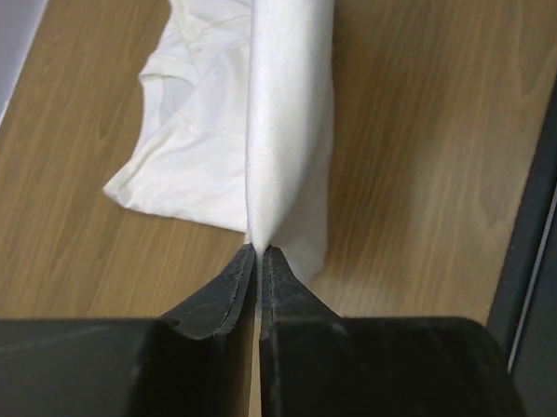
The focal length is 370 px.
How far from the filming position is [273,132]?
0.14 meters

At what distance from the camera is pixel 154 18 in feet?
1.56

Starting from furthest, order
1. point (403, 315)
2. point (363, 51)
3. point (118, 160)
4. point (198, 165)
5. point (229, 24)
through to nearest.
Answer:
point (118, 160) > point (229, 24) > point (198, 165) > point (363, 51) > point (403, 315)

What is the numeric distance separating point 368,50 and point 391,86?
0.04 meters

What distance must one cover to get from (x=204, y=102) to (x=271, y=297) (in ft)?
1.14

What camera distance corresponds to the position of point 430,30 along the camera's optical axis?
1.073 ft

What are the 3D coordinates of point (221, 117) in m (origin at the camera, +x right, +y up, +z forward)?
(-0.061, 0.096, 0.388)

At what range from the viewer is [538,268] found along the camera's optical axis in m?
0.26

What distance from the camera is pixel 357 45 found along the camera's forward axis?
0.35 metres

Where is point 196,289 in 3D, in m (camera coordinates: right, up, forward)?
(-0.084, -0.083, 0.367)

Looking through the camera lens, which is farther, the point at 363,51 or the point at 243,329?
the point at 363,51

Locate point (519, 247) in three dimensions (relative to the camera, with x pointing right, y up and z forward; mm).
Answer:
(178, -29, 268)

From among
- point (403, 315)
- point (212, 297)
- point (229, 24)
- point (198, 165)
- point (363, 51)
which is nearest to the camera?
point (212, 297)

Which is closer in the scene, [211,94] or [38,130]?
[211,94]

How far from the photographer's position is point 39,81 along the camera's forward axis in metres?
0.55

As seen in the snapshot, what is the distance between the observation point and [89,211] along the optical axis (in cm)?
45.0

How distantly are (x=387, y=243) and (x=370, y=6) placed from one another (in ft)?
0.76

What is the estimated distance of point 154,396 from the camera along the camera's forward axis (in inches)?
1.48

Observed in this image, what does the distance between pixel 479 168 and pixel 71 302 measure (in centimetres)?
45.6

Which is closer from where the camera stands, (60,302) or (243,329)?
(243,329)

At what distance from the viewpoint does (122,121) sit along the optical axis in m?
0.46

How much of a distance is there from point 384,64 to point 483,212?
160mm

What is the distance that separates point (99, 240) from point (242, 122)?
0.23 metres
